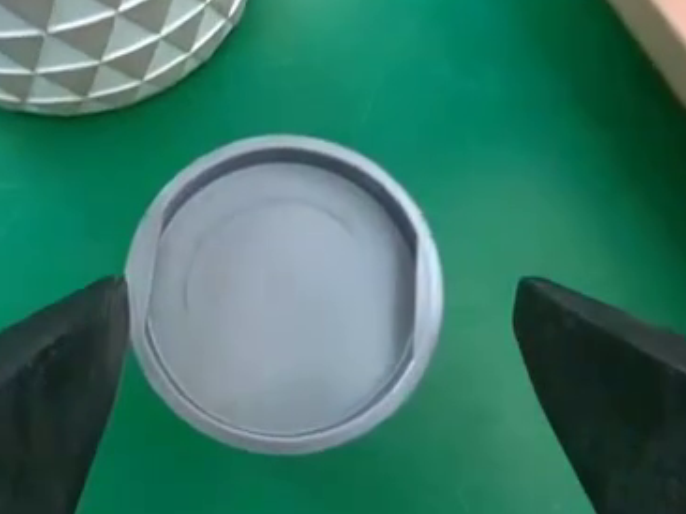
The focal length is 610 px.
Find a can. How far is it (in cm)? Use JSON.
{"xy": [287, 291], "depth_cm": 12.2}
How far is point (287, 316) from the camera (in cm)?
12.1
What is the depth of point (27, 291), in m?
0.173
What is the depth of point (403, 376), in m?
0.114
